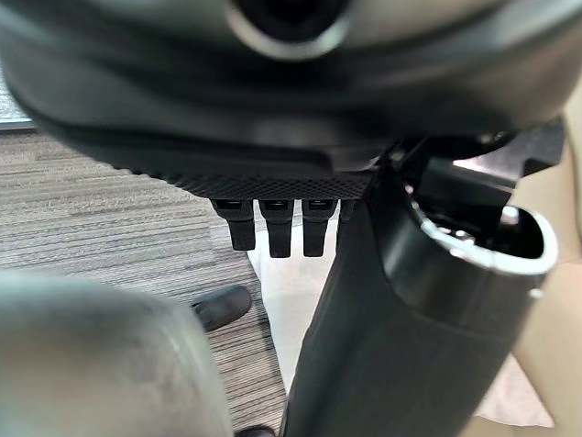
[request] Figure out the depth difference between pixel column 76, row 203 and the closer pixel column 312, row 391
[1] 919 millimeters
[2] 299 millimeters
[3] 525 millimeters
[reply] 3
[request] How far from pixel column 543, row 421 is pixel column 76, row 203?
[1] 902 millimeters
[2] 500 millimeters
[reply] 1
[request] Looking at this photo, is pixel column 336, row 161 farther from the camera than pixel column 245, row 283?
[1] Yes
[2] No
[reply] 2
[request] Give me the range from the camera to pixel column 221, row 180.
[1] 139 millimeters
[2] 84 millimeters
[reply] 2
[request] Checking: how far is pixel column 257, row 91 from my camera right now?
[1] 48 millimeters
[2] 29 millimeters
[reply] 1
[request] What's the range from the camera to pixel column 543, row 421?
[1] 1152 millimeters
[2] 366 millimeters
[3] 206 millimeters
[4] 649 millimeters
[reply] 2
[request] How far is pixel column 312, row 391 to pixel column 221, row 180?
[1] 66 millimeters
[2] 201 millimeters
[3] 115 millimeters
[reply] 1
